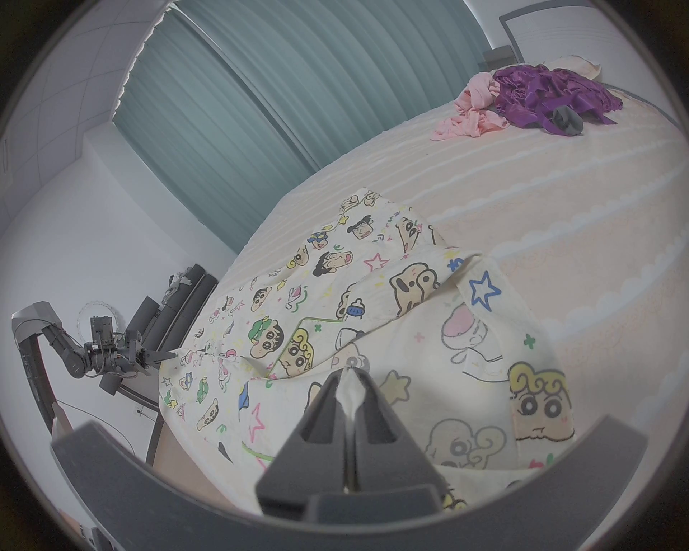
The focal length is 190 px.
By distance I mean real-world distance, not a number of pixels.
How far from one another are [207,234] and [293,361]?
251.6 centimetres

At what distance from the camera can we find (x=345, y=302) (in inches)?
7.37

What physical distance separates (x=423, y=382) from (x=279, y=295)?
0.829 feet

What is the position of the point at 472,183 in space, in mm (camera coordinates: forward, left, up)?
(198, -167, 120)

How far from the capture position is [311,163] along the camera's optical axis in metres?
1.443

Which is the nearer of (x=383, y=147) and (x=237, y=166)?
(x=383, y=147)

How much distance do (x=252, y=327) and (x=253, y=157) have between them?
1.814m

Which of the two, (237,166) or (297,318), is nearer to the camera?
(297,318)

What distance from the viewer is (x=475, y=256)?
11.6 centimetres

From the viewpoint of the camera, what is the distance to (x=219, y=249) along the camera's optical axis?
2.096m

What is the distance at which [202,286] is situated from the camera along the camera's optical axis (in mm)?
1775

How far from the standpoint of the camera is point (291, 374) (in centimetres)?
16.5

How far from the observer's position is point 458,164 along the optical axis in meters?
0.244

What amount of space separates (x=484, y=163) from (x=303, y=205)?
23.29 inches

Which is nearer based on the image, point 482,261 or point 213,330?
point 482,261

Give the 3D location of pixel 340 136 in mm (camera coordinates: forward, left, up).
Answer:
(1258, 33, 1100)

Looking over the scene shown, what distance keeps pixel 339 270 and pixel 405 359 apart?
0.148 m

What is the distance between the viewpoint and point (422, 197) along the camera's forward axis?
24.4 centimetres

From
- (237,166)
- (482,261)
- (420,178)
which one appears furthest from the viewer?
(237,166)

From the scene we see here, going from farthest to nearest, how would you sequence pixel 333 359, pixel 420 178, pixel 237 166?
pixel 237 166, pixel 420 178, pixel 333 359

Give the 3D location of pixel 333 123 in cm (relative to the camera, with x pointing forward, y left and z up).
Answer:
(119.3, 8.2, 117.2)

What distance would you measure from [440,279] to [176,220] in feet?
8.447

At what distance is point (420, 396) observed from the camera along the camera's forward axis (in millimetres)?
97
